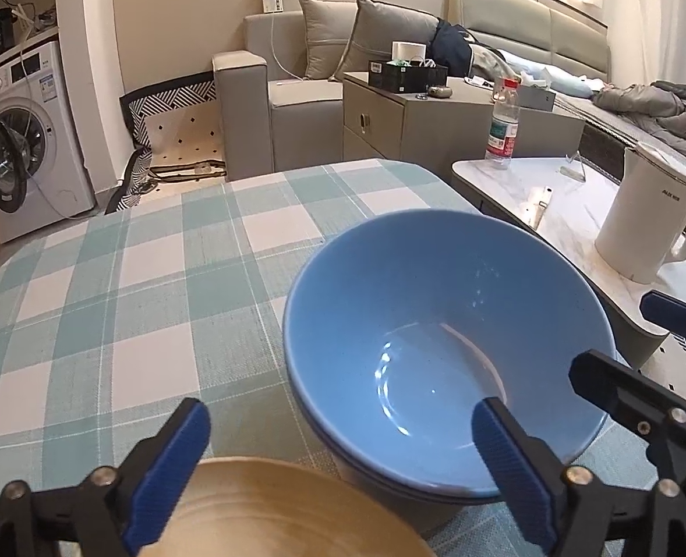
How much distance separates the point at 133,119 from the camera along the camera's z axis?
1578 mm

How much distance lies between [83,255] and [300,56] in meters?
1.671

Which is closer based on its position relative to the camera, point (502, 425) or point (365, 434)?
point (502, 425)

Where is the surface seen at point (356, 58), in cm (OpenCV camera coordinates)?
(5.9, -99.1, 138.7)

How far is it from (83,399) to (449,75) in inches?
65.82

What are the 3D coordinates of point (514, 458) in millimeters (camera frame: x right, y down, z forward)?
(43, 44, 73)

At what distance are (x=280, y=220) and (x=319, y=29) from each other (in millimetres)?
1529

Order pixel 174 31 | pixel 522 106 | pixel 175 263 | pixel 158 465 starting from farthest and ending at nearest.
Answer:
pixel 174 31 → pixel 522 106 → pixel 175 263 → pixel 158 465

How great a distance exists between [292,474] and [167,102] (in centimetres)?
204.6

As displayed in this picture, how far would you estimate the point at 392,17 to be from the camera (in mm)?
1235

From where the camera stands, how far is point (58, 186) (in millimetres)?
1175

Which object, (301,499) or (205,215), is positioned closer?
(301,499)

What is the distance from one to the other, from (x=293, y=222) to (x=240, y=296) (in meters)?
0.128

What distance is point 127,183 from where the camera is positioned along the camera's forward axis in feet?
4.643

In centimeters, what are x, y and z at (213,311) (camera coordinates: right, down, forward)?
(-11.4, 2.8, 29.9)

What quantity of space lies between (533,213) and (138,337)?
674mm

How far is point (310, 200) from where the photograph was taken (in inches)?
17.51

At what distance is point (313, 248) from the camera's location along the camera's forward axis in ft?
1.211

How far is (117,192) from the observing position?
1.342 metres

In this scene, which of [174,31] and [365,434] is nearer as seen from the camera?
[365,434]

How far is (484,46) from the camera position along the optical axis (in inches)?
56.52

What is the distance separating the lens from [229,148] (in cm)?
124.7

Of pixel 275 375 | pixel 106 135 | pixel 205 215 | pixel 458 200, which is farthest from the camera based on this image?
pixel 106 135
